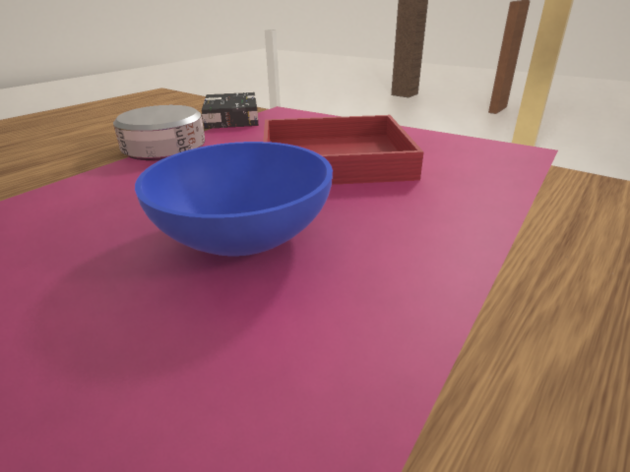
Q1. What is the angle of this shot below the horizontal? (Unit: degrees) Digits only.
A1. 31

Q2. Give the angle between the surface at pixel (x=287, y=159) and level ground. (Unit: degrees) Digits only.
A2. 75

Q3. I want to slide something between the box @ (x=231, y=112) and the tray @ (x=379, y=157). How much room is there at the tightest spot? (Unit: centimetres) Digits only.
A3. 6.7

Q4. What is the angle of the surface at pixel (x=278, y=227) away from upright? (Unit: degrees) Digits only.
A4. 19

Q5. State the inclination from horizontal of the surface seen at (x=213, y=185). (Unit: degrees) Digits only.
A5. 50

